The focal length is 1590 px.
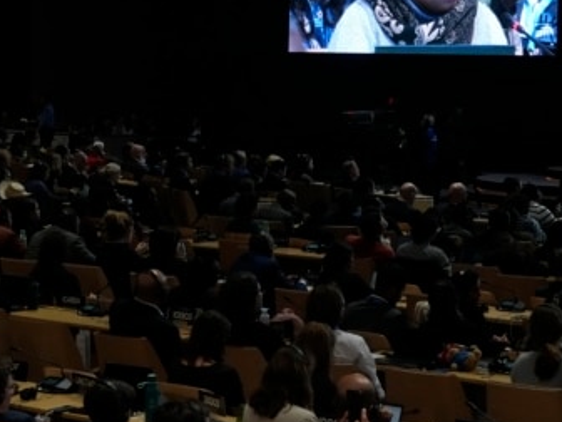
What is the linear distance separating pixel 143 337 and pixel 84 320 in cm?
109

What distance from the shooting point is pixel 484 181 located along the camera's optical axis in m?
22.6

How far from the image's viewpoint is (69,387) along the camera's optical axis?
8019mm

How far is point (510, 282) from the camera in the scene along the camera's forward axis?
455 inches

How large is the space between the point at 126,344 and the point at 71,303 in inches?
71.3

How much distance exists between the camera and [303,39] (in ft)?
84.2

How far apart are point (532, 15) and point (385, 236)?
9956 millimetres

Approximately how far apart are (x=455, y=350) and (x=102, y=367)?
6.36 ft

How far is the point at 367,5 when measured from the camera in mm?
24567

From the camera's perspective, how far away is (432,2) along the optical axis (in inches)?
934

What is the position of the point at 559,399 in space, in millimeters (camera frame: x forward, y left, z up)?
(7523, -1323, -895)

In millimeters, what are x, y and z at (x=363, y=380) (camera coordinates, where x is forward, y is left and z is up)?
(6801, -354, -725)

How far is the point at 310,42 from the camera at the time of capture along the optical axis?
25.5 m

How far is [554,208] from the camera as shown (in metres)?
16.0

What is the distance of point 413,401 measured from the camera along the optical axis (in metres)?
8.16

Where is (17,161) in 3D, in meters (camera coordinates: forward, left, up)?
(20.66, 3.39, 0.64)
